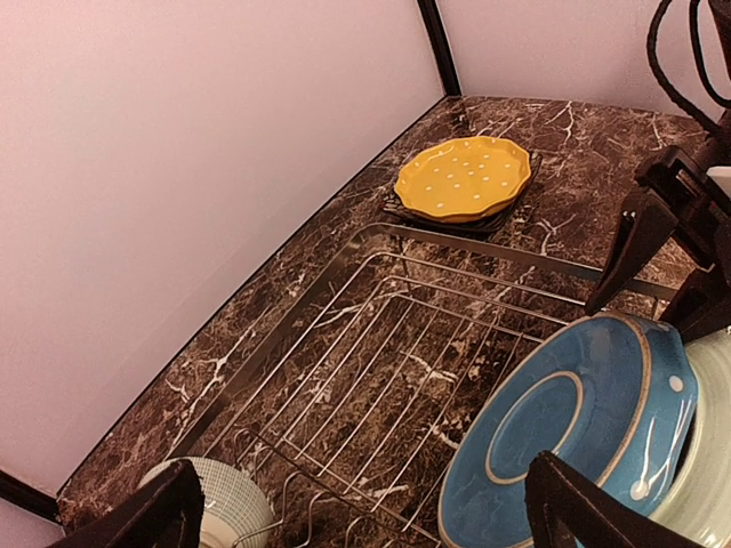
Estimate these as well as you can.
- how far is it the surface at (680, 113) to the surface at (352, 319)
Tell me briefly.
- ~74.6 centimetres
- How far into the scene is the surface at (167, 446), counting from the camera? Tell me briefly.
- About 41.2 centimetres.
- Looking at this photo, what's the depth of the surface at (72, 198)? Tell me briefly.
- The camera is 39.5 centimetres from the surface at (72, 198).
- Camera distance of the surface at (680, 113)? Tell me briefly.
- Close to 54.0 centimetres.
